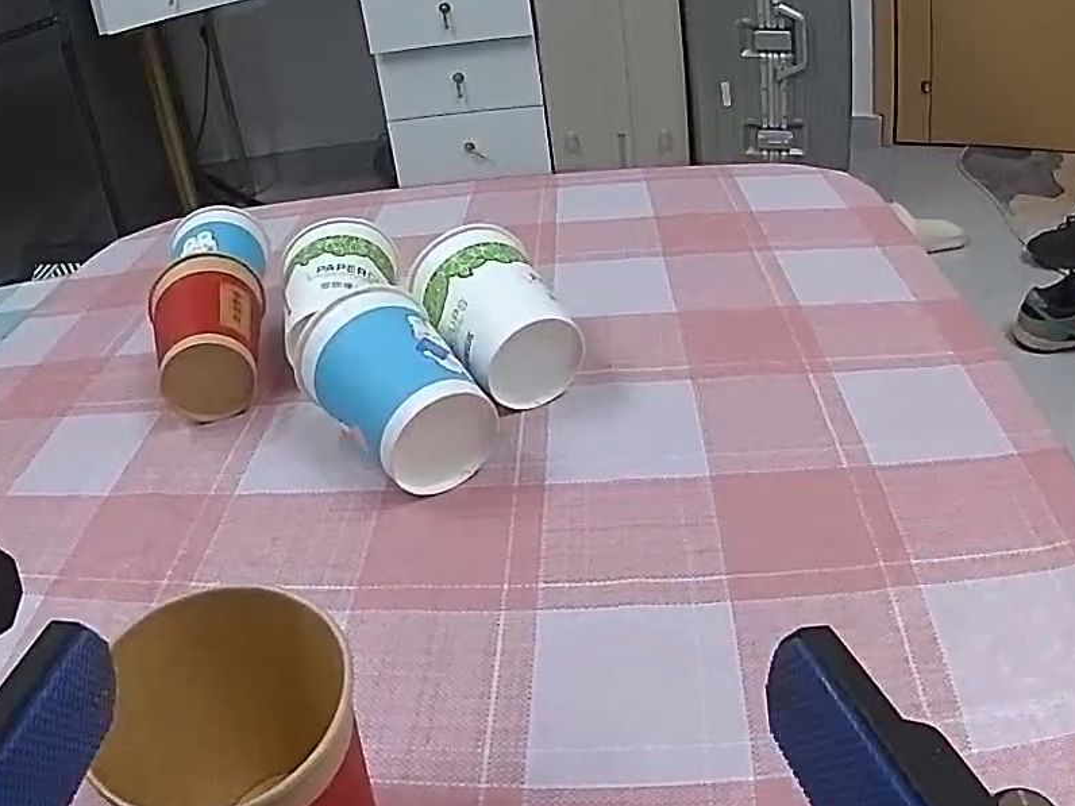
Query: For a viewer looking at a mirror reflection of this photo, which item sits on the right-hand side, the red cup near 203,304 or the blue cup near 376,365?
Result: the red cup
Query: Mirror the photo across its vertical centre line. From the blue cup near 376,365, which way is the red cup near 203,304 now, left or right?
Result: right
